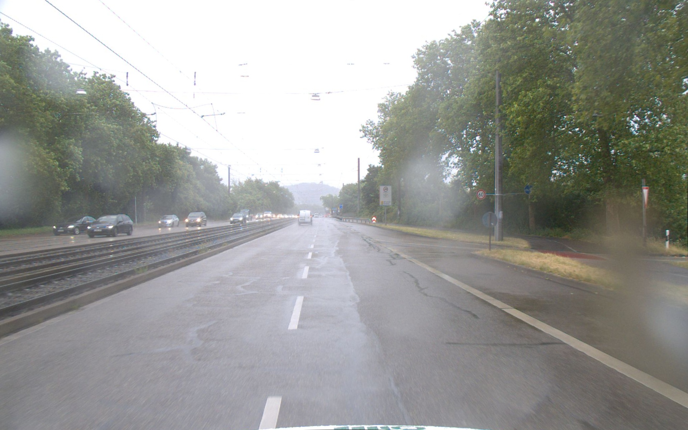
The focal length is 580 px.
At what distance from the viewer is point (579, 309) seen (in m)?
9.29

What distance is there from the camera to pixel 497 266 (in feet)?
55.3

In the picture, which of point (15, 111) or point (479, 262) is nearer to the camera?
point (479, 262)

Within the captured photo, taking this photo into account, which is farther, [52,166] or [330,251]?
[52,166]

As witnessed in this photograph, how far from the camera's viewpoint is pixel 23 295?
1151cm

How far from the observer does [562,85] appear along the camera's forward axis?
101 ft

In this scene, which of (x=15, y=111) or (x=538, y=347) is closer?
(x=538, y=347)

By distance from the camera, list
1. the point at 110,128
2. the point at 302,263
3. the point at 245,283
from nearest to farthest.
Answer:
the point at 245,283 < the point at 302,263 < the point at 110,128

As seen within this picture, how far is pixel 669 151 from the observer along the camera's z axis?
29.4 meters

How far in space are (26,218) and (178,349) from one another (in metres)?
59.1

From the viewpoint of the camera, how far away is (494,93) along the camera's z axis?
38114 millimetres

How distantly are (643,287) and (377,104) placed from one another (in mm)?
69080

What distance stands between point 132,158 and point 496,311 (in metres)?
67.2

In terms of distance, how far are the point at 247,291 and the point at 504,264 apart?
9171 millimetres

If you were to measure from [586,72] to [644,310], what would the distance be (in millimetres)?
9500

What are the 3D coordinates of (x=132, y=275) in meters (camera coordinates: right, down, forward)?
(-5.36, 1.49, 14.29)

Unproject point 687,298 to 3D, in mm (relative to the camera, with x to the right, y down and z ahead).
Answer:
(5487, 1346, 9397)

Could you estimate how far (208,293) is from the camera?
424 inches

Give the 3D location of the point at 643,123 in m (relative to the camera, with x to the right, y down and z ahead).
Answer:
(17.02, -4.88, 33.52)

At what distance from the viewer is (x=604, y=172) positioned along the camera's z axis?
31.7 metres

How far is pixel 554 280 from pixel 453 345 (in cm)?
748

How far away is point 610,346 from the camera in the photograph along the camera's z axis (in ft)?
22.4

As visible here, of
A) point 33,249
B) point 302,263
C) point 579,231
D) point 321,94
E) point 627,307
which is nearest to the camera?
point 627,307
